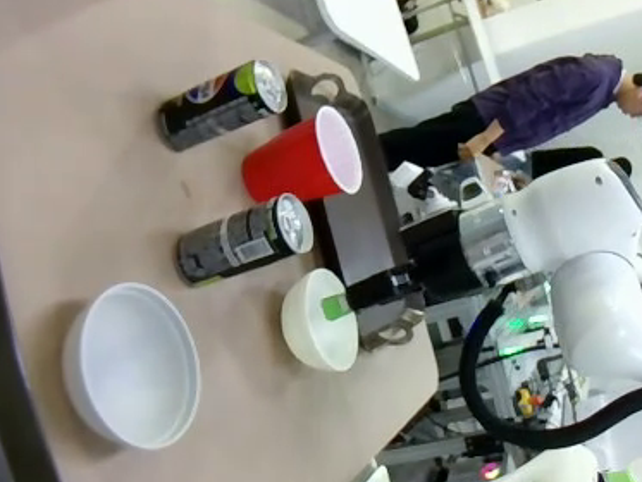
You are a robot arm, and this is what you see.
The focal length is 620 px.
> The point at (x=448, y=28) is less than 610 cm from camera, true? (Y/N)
Y.
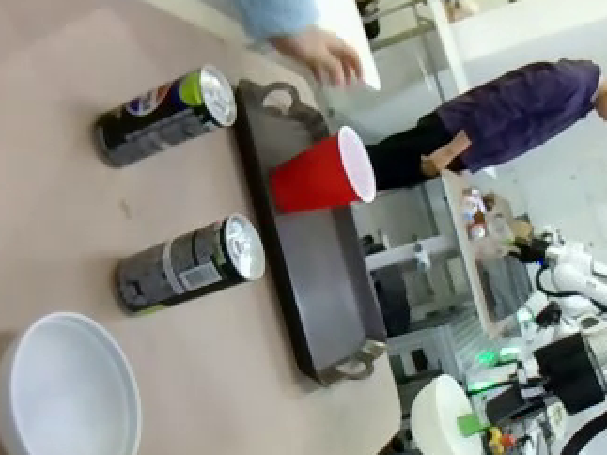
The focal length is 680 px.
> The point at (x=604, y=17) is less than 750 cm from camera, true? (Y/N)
Y.
